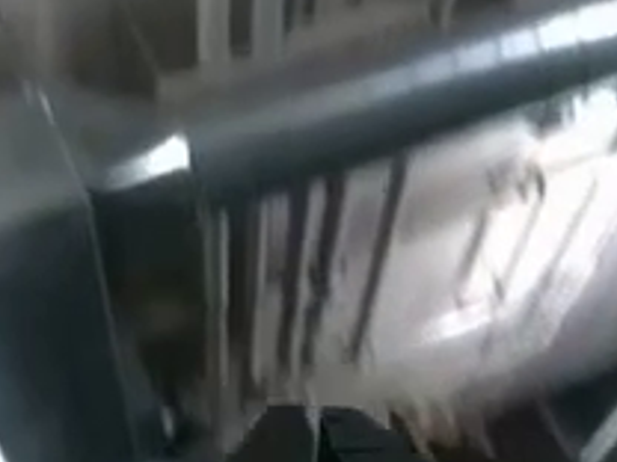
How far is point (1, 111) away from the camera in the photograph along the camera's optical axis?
2149 mm

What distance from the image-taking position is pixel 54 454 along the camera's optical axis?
10.981ft

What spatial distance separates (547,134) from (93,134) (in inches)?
57.93

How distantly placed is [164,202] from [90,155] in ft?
1.014

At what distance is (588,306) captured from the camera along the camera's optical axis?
13.784 ft

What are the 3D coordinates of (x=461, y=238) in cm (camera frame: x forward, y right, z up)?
(338.9, 52.1, -3.1)

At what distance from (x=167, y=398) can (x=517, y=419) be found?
2388mm

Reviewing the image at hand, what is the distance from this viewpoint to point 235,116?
8.169ft

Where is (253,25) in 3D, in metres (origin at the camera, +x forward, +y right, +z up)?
(2.275, -0.132, 0.475)

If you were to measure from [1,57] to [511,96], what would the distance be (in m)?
1.456

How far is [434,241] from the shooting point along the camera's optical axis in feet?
10.978

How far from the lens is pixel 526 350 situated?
437.8 centimetres

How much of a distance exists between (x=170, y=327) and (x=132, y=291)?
26.2cm

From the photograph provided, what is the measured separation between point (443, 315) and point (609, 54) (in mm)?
1300

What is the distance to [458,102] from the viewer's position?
275.8 centimetres

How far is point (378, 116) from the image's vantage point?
267.8cm

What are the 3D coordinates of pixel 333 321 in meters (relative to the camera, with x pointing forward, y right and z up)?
(3.533, 0.087, -0.335)

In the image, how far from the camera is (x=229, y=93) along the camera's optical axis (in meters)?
2.435
